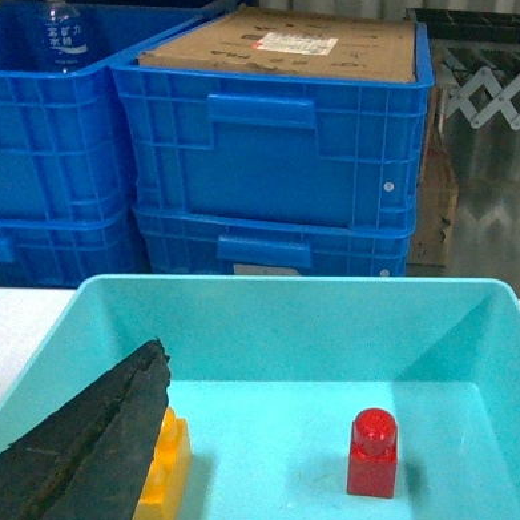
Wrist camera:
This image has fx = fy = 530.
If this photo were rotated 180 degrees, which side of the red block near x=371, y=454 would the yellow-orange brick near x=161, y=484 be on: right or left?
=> right
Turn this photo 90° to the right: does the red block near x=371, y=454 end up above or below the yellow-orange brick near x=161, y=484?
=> below
